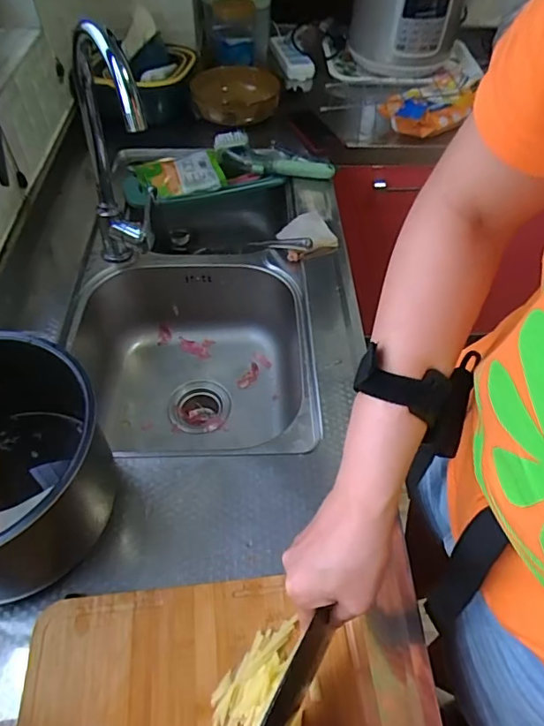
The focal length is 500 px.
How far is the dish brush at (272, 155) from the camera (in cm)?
101.5
